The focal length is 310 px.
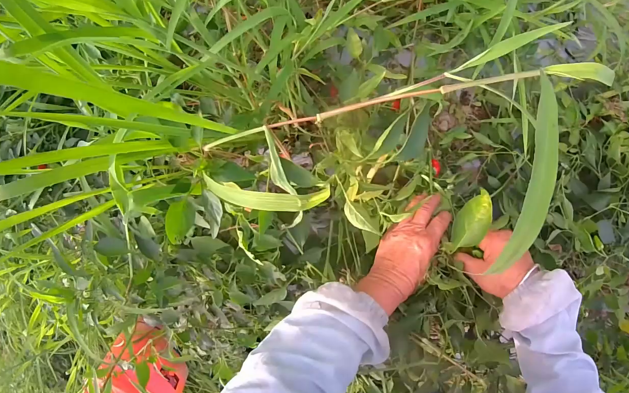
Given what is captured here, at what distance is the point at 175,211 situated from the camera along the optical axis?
0.881 feet

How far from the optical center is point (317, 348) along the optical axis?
0.283 metres

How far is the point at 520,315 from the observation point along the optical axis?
10.23 inches

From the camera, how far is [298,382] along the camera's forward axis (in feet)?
0.798

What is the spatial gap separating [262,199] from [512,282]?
27.6 cm

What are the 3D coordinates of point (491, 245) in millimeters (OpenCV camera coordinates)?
(200, 56, 311)

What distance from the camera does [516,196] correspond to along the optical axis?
480mm

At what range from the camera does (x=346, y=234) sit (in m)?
0.480

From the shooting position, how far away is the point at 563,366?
20.5 centimetres

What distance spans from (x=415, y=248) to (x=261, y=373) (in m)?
0.228

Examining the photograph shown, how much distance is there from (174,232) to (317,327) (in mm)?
170

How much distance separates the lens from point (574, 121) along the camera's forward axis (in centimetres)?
40.2

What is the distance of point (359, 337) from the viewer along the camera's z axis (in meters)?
0.300

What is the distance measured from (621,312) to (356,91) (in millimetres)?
621

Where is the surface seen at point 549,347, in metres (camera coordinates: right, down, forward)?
(0.236, 0.158, 0.224)

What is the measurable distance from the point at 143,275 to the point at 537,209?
479mm

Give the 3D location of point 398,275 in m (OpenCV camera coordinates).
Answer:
(0.100, 0.095, 0.356)
